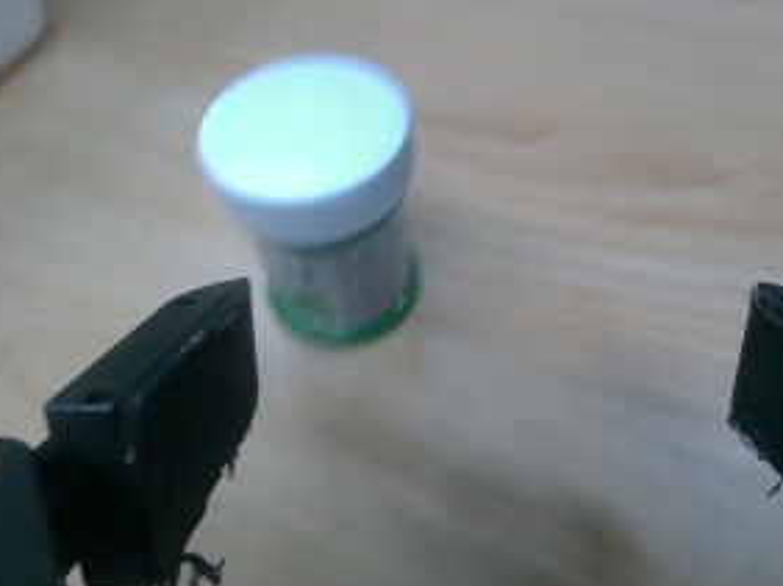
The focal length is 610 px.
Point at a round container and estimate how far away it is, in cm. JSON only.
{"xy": [306, 156], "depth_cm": 11.1}
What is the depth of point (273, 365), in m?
0.146
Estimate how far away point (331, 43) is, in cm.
21.9
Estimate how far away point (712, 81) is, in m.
0.202
